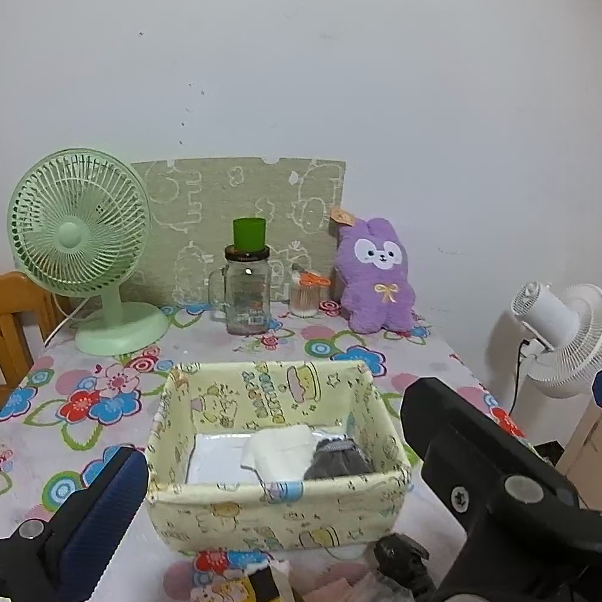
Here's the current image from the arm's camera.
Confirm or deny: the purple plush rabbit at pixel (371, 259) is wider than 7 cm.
Yep.

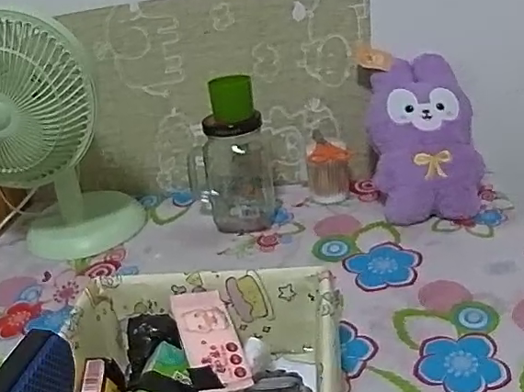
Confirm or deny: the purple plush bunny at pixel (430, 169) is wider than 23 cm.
Nope.

